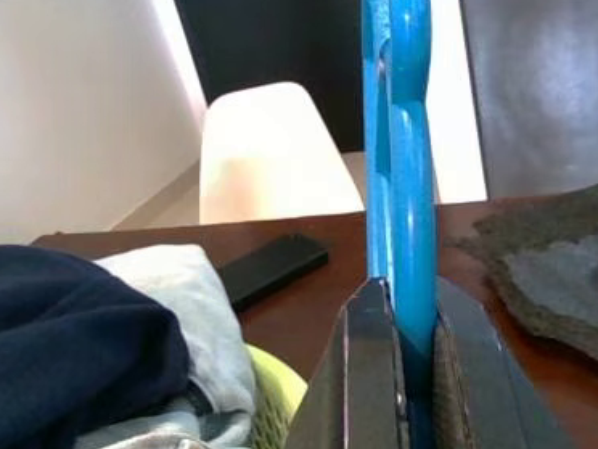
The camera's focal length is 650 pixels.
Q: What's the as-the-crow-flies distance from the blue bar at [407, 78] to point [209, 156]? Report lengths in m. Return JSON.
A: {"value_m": 1.122}
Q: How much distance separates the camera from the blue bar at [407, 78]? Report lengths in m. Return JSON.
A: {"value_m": 0.089}
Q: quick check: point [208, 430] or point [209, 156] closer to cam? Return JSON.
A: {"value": "point [208, 430]"}
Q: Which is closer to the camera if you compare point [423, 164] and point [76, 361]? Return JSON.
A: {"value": "point [423, 164]"}
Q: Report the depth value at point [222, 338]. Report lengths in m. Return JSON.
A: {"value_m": 0.342}
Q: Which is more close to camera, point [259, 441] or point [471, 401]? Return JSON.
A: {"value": "point [471, 401]"}
